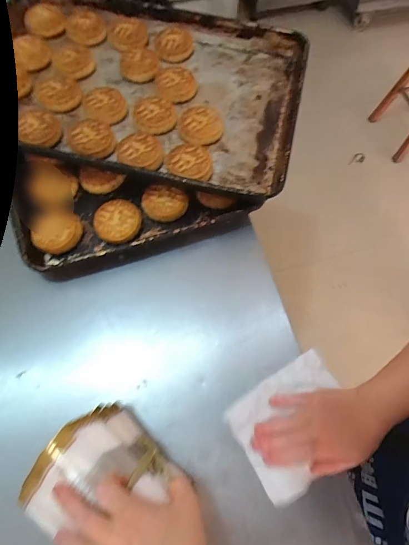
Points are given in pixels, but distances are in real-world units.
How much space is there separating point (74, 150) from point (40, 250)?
176mm

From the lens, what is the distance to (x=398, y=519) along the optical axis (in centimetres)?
43.7

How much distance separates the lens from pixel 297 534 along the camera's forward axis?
436 mm

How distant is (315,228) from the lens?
156.8 cm

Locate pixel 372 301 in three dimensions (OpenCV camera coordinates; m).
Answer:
(0.671, 0.116, 1.330)

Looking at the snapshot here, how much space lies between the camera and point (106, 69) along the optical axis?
0.67 metres

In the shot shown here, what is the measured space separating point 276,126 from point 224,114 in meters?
0.10

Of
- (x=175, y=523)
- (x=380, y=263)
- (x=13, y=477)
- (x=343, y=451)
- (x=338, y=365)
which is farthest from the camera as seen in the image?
(x=380, y=263)

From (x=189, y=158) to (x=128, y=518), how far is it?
1.578 feet

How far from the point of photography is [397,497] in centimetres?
44.6

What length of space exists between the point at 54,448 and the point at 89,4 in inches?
33.77

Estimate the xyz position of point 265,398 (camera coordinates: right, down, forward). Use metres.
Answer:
(0.085, 0.176, 0.467)

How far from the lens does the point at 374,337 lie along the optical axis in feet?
4.09

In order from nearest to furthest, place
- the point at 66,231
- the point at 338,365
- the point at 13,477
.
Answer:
the point at 66,231, the point at 13,477, the point at 338,365

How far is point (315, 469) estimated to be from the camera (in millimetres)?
428

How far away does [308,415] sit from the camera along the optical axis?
442 mm

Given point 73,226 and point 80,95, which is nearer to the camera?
point 73,226

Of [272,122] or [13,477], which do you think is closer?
[272,122]

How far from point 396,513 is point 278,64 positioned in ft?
2.58

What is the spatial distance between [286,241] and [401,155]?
709 millimetres

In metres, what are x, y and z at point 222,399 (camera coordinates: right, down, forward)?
(0.025, 0.179, 0.470)

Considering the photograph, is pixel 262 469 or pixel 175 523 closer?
pixel 175 523

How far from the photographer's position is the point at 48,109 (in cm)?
60.9
